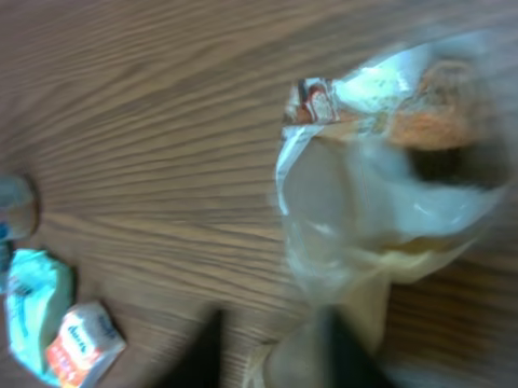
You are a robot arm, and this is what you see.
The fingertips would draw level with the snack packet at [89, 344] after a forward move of 13.0 centimeters.
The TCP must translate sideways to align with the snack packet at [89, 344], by 15.9 centimeters to the left.
